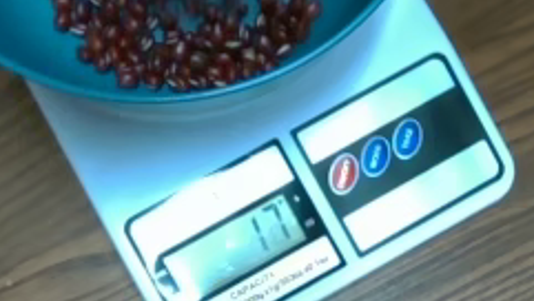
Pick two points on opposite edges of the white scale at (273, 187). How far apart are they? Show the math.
Physical size ~ 15.1 cm
Edge pixels: (107, 231), (450, 47)
Apparent size = sqrt((450 - 107)**2 + (231 - 47)**2) = 389 px
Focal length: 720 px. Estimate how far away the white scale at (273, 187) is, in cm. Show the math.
Distance = focal length * physical size / apparent size = 720 * 15.1 / 389 = 27.9 cm
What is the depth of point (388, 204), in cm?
27.9
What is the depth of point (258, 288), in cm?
27.5
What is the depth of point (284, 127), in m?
0.277
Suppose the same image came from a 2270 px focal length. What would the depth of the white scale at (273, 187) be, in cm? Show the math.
Distance = focal length * physical size / apparent size = 2270 * 15.1 / 389 = 88.1 cm
